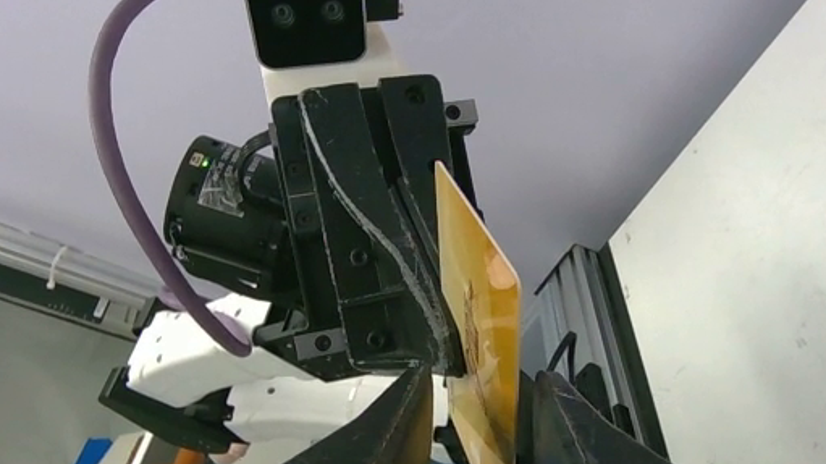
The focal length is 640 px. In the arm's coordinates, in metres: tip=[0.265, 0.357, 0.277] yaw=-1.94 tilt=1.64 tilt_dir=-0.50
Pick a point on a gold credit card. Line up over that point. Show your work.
Gold credit card: at (477, 275)
Spot straight below the gripper: (482, 381)
Offset right in the picture ≈ 0.023 m
Offset up in the picture ≈ 0.006 m
Picture right, in the arm's axes = (cos(yaw), sin(yaw)) = (cos(-1.94), sin(-1.94)) = (-0.361, -0.933)
Picture up, in the arm's axes = (-sin(yaw), cos(yaw)) = (0.933, -0.361)
Move = offset right · picture right + offset up · picture up = 0.023 · (-0.361, -0.933) + 0.006 · (0.933, -0.361) = (-0.003, -0.024) m
Goal = tip + move = (0.265, 0.357) + (-0.003, -0.024) = (0.262, 0.333) m
Distance to move = √((-0.003)² + (-0.024)²) = 0.024 m
Lined up before moving (within 0.02 m)? 0.024 ≥ 0.02, so no
